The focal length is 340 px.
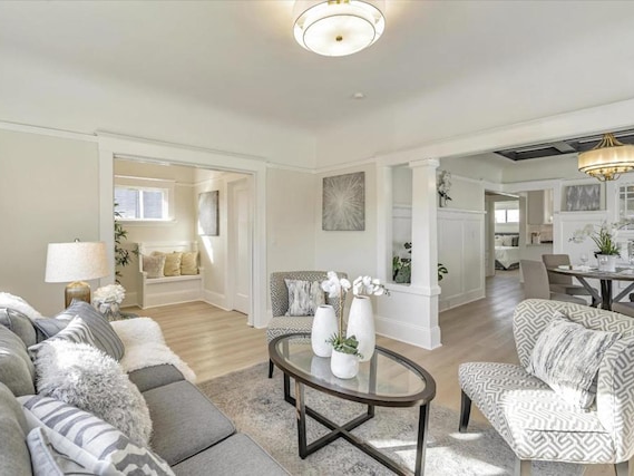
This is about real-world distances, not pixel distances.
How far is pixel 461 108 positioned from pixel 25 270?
4.18 metres

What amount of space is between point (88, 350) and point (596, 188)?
7222 mm

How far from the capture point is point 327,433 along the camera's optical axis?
2075 mm

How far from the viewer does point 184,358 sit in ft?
10.7

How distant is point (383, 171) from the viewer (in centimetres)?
401

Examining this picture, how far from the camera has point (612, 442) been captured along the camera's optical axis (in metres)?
1.48

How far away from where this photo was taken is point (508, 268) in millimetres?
10083

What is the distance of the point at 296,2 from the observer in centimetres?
189

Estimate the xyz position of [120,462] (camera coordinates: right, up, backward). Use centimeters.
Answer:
(-43, -49, -72)

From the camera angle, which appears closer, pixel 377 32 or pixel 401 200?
pixel 377 32

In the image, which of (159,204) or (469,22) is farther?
(159,204)

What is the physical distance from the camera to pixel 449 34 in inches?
95.9

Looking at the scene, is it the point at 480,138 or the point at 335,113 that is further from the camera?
the point at 335,113

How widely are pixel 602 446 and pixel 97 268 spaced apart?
3050 millimetres

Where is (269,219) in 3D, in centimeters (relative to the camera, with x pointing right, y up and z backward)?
(-63, 25, -437)

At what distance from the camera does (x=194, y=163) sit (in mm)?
3696

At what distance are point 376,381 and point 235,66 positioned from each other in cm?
266

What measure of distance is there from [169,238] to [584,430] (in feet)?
19.5

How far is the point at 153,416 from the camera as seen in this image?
4.59 feet

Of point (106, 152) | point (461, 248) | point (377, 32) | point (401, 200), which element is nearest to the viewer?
point (377, 32)

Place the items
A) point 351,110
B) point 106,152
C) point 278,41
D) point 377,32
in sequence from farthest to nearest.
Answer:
point 351,110, point 106,152, point 278,41, point 377,32

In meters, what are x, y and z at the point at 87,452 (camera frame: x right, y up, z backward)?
(-0.51, -0.48, -0.73)

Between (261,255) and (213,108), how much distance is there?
1829 mm
